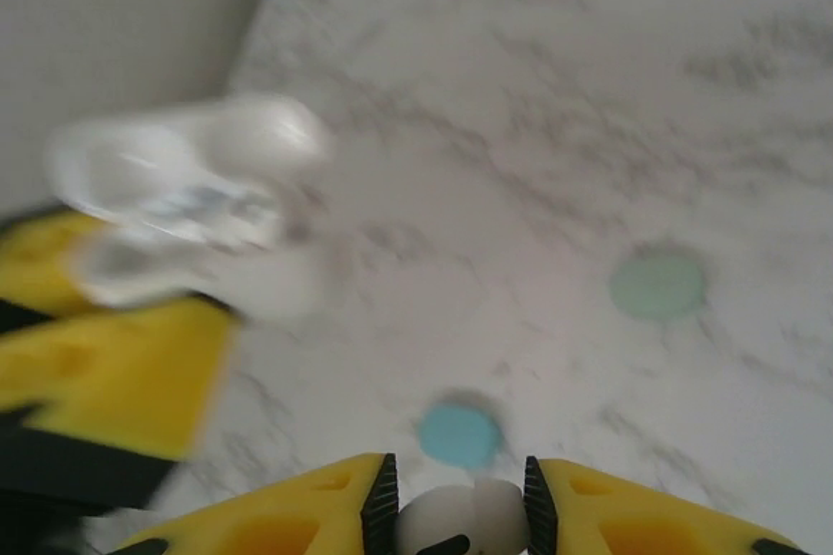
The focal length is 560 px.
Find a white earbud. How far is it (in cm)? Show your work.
Pixel: (456, 531)
Opposite edges: (396, 542), (526, 542)
Apparent size = 526 - 396 = 130 px
Actual size ≈ 2.0 cm
Distance from the camera = focal length · actual size / apparent size = 560 · 2.0 / 130 = 8.6 cm
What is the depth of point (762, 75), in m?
0.408
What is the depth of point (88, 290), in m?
0.122
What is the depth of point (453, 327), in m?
0.457
